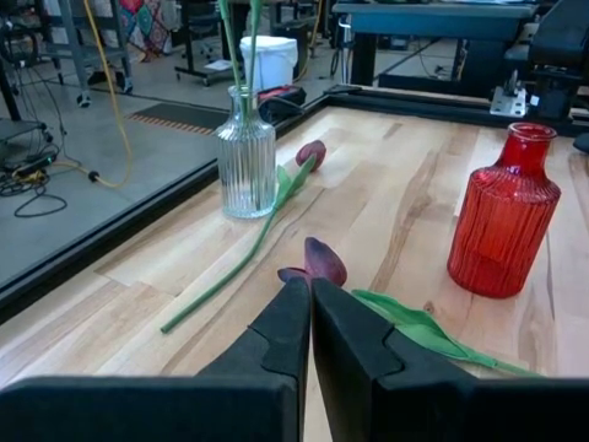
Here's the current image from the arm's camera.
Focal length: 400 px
Figure out whether point (473, 65) or point (57, 109) is nearer the camera.
point (473, 65)
How far is point (118, 286) to point (307, 119) in millimeters? Number only.
472
camera to point (307, 119) distance pls
I need it in millimeters. Number only.
697
Along the viewing direction, how far away is point (36, 79) in millimeters? Number only.
4167
Estimate depth: point (118, 286). I need it in millimeters. Number only.
322
Which would the camera see as farther away: point (512, 101) or point (430, 262)?
point (512, 101)
